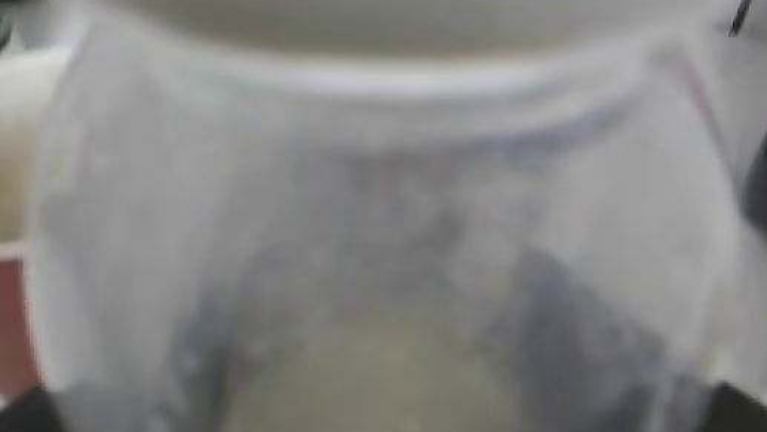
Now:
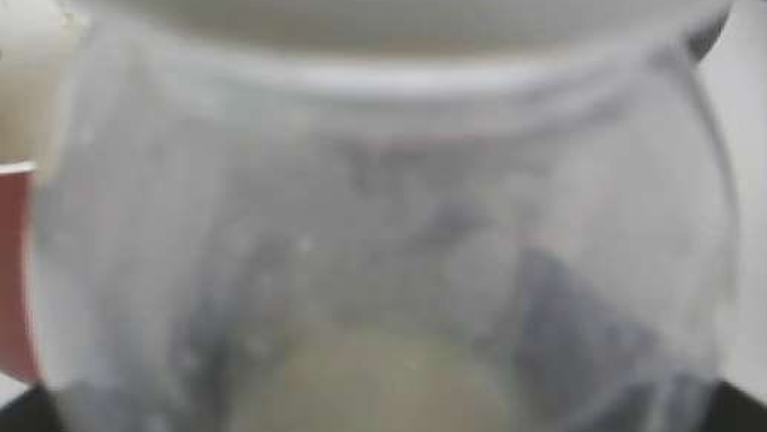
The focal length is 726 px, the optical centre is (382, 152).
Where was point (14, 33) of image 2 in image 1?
[9, 106]
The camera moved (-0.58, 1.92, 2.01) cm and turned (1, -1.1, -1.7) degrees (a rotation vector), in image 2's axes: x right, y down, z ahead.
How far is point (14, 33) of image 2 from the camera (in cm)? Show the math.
Match in image 1: (9, 106)
Lens distortion: small
Without the rotation = (9, 106) rotated by (-1, 1.1, 1.7) degrees = (28, 108)
Parallax in y = 108 − 33 = 75 px
Pixels from centre = 108 − 152 = -44 px
Depth = (focal length × move down − pixels from centre × move ahead) / parallax = (726 × 1.92 − (-44) × 2.01) / 75 = (1393.92 − (-88.44)) / 75 = 1482.36 / 75 = 19.8 cm
